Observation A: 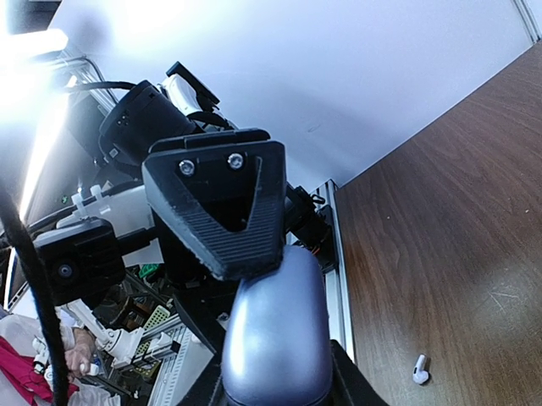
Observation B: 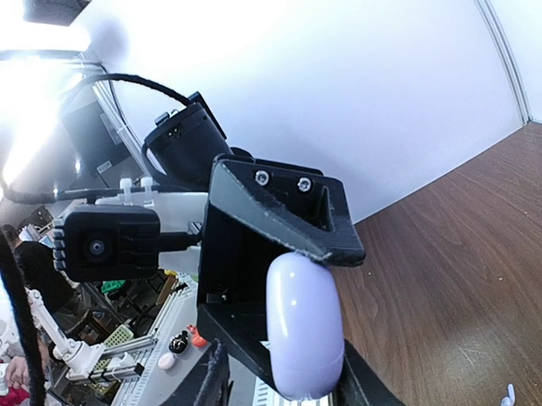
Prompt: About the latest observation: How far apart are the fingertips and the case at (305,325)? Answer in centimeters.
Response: Distance is 3.7 cm.

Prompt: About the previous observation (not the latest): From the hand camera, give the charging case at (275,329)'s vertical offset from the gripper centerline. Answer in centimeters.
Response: The charging case at (275,329) is 3.1 cm up.

